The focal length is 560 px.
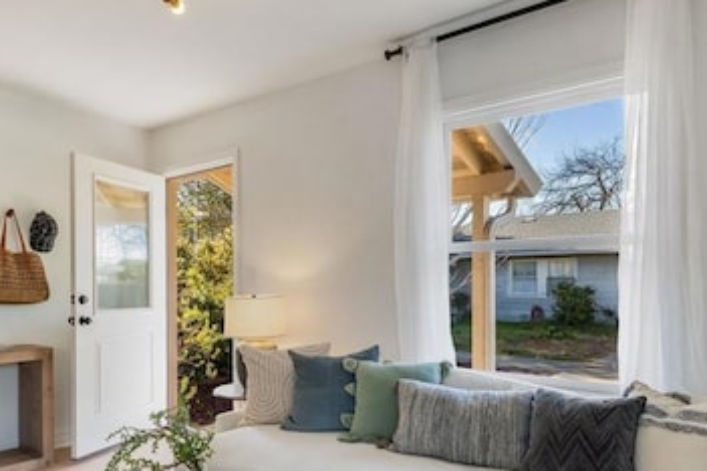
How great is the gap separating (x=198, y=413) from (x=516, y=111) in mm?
3930

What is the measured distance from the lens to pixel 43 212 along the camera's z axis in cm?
395

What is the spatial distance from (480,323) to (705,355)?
1.07 m

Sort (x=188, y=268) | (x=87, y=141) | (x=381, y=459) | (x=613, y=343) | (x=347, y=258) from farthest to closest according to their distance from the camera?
(x=188, y=268), (x=87, y=141), (x=347, y=258), (x=613, y=343), (x=381, y=459)

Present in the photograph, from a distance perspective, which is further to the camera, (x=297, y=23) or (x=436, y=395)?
(x=297, y=23)

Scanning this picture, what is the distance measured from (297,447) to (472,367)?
1.13 meters

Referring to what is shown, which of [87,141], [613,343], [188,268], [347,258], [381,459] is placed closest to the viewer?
[381,459]

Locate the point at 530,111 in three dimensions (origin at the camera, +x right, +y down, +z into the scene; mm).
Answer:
(871, -593, 2849)

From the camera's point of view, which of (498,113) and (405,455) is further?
(498,113)

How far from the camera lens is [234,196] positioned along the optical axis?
13.3ft

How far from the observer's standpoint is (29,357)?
11.5 ft

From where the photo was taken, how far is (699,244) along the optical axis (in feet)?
7.33

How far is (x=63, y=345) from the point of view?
400 centimetres

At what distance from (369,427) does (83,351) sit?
89.7 inches

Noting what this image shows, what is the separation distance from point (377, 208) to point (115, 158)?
2.41 m

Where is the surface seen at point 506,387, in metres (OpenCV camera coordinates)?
(0.66, 0.66, 2.35)

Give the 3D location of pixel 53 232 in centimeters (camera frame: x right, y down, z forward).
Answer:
(-211, 0, 397)

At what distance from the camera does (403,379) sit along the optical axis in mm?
2430

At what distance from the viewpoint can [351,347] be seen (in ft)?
11.0

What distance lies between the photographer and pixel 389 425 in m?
2.35

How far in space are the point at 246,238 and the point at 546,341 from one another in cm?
217

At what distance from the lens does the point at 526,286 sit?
2.85 metres
